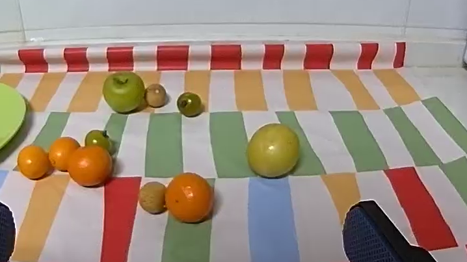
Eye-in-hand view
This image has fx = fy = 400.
1. Switching sharp focus from the green apple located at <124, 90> to the orange located at <189, 195>, should the focus distance move farther or nearer?
nearer
2. Scanning sideways across the image, starting from which edge, right or left, would the green apple turn up later?
right
3. Would an on-camera flash light the green apple less strongly than the orange located at <189, 195>?
yes
4. Where would you grab the green apple, its right or left side, to pull it in toward the middle of the image?
right
